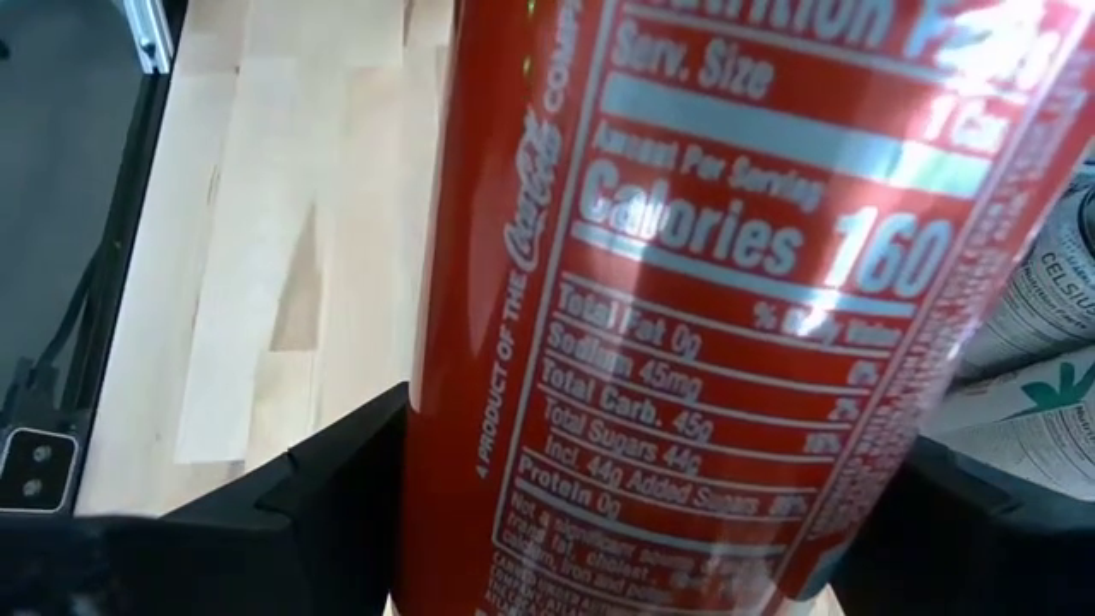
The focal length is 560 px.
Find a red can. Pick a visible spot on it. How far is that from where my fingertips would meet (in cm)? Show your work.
Where the fingertips would meet: at (612, 402), depth ≈ 10.9 cm
Red can: at (719, 291), depth ≈ 5.2 cm
Ahead = object depth - fingertip depth = 5.2 - 10.9 = -5.7 cm
Right of the fingertips ≈ 0.4 cm
Down from the fingertips ≈ -2.0 cm
Total distance = √(ahead² + right² + down²) = √((-5.7)² + 0.4² + (-2.0)²) = 6.1 cm
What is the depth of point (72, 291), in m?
0.38
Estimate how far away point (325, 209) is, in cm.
41.8
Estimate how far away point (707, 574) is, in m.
0.06
